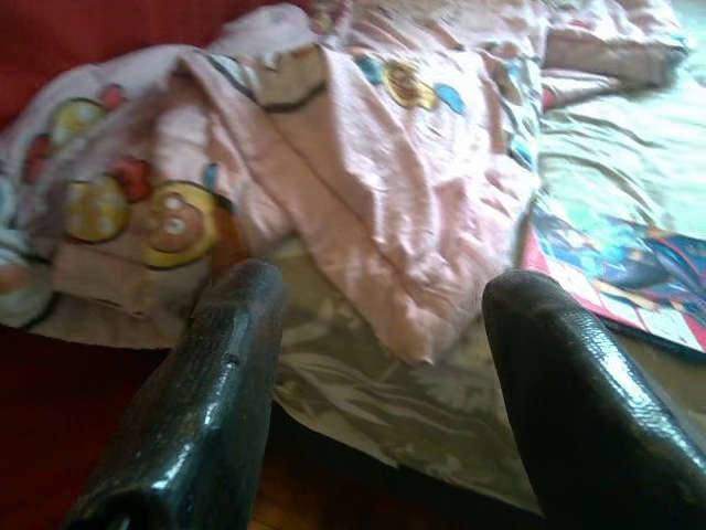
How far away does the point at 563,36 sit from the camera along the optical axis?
0.713 meters

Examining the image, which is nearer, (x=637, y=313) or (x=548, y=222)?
(x=637, y=313)

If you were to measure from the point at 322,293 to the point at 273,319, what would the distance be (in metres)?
0.344

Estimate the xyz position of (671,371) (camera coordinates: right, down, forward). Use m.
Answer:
(0.285, 0.095, 0.392)

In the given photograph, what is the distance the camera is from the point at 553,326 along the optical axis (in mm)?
72

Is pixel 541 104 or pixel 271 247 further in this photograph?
pixel 541 104

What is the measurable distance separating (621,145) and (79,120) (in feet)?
2.265

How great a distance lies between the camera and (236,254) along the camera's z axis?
0.409 meters

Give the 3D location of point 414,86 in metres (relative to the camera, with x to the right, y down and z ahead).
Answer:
(0.075, -0.214, 0.533)

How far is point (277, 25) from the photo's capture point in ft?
1.965

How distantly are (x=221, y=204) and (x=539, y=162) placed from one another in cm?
41.7

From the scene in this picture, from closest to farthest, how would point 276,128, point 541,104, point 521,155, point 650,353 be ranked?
point 650,353, point 276,128, point 521,155, point 541,104

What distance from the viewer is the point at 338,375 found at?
46.9cm

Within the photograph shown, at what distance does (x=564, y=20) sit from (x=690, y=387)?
2.741ft

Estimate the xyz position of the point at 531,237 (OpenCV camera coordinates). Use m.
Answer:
(0.184, -0.028, 0.456)

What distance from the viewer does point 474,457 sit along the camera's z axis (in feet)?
1.570

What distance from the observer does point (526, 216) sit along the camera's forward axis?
47.3 cm

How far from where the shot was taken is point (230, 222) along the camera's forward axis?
1.308ft

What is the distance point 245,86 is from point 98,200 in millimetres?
187

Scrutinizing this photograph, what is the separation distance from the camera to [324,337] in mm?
445

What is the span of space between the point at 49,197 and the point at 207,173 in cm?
16.6

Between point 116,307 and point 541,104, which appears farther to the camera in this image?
point 541,104

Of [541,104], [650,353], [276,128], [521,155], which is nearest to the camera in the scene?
[650,353]
